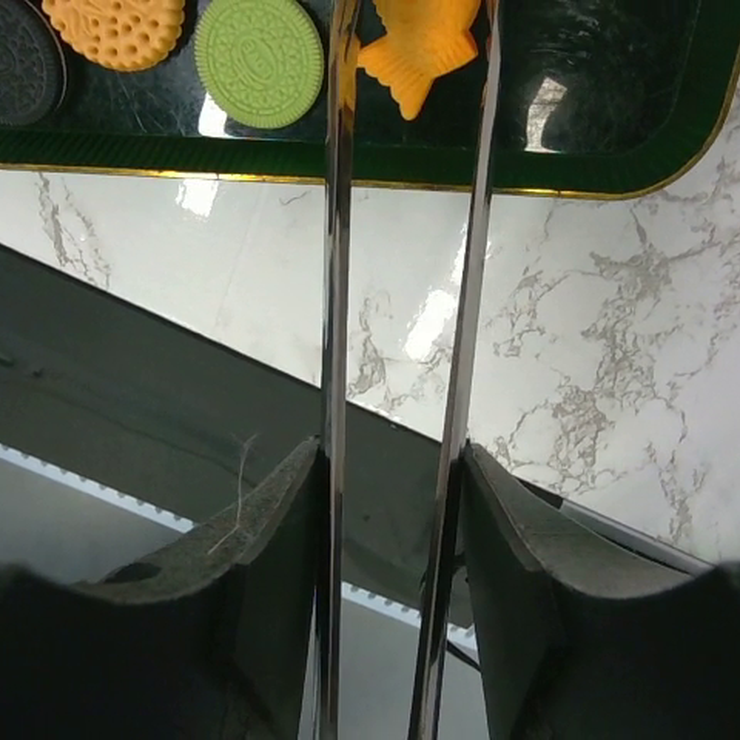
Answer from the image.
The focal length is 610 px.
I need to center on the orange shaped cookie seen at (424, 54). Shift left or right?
right
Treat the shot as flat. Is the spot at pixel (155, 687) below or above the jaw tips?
below
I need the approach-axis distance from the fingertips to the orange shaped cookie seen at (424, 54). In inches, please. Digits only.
4.8
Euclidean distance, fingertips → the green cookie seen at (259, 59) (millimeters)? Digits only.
145
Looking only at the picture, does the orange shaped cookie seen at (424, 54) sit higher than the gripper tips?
yes
